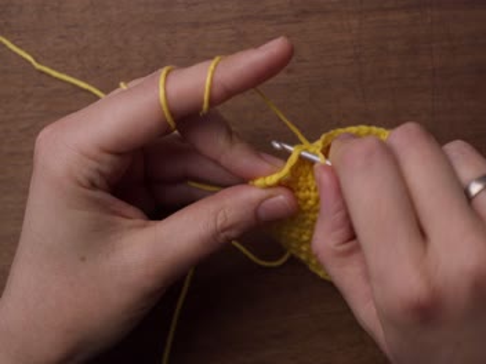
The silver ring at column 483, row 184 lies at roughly 361 millimeters from the camera.
